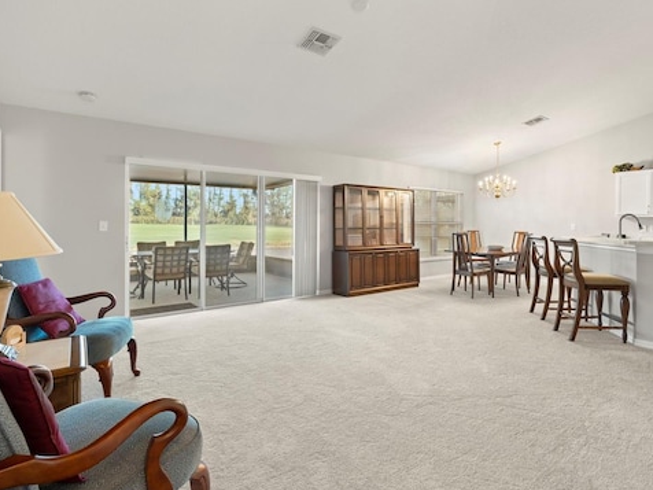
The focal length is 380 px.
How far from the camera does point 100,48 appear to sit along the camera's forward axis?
3.36m

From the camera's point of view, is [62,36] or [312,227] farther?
[312,227]

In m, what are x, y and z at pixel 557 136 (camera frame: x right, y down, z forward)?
(4.31, -2.02, 6.64)

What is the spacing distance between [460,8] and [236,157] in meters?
3.58

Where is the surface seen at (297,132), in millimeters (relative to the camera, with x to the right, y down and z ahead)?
(-395, -1612, 5493)

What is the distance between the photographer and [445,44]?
139 inches

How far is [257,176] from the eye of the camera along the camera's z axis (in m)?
5.83

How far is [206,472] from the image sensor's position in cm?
161

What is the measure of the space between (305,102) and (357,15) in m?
1.61

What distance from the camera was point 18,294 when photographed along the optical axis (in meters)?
2.76

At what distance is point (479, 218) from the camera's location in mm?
8851

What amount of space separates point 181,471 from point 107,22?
10.3 ft

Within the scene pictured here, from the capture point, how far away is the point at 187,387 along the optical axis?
3.01 m

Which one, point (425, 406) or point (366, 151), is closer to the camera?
point (425, 406)

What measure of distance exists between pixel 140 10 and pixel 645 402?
4510 millimetres

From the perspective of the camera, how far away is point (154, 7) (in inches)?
114

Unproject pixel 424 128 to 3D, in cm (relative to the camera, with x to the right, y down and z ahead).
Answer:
(153, -180, 572)

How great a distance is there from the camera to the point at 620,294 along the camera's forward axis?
3.75 m

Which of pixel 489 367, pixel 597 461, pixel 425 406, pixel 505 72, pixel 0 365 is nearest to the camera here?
pixel 0 365

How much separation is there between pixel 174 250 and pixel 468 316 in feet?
12.9

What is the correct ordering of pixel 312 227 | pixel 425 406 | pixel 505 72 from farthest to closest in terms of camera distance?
pixel 312 227 > pixel 505 72 > pixel 425 406

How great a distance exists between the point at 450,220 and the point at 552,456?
706 cm

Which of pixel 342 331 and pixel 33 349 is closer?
pixel 33 349
